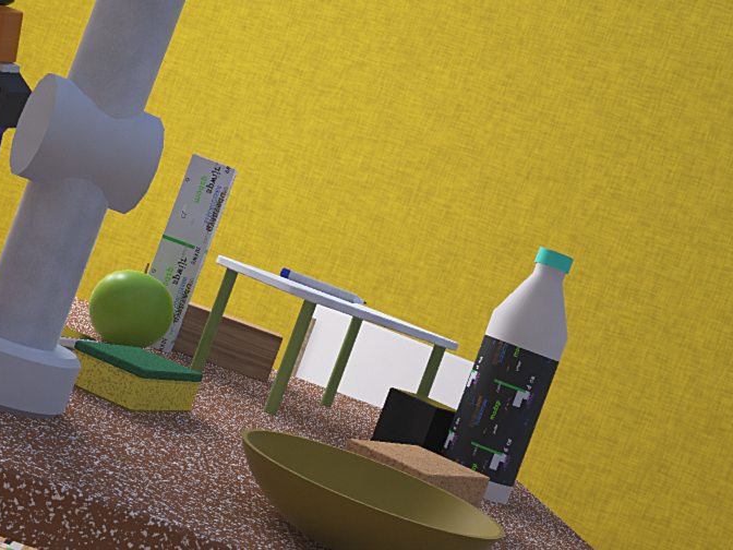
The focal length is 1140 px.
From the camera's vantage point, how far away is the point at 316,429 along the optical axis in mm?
972

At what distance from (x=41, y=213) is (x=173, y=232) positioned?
1.622 ft

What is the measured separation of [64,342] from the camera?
89.8 centimetres

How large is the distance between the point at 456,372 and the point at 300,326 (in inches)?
51.14

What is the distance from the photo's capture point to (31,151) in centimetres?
60.2

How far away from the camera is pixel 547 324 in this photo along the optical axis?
0.94 meters

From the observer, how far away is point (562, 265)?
0.95 m

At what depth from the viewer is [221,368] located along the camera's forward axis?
1.15 metres

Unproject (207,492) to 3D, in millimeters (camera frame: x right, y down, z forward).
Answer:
(-83, 114, 591)

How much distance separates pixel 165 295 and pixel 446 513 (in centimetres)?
45.2

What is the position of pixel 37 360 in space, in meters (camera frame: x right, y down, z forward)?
(-0.175, 0.046, 0.601)

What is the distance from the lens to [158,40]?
621 millimetres

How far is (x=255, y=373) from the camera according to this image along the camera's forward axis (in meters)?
1.16

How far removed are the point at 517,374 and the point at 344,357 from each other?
27.1 centimetres

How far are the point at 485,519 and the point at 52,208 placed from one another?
0.951 feet

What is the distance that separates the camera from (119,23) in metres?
0.61

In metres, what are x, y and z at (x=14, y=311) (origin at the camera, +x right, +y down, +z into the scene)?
(-0.190, 0.020, 0.609)

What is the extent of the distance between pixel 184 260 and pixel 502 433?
36.6 centimetres
